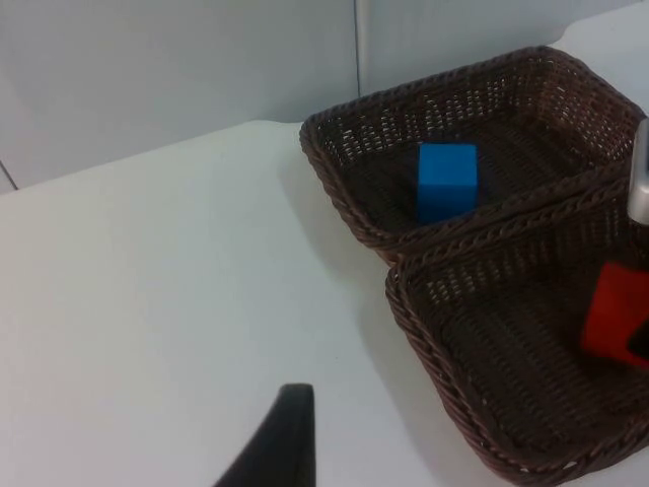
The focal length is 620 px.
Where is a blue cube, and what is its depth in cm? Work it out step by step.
Location: (447, 188)
Edge pixels: (418, 184), (477, 184)
Size in the image = 477 − 418 = 59 px
Actual size ≈ 4.9 cm
Distance from the camera = focal length × actual size / size in the image = 620 × 4.9 / 59 = 51.5 cm
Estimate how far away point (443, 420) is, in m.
0.462
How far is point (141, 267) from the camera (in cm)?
58.4
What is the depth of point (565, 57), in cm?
62.8
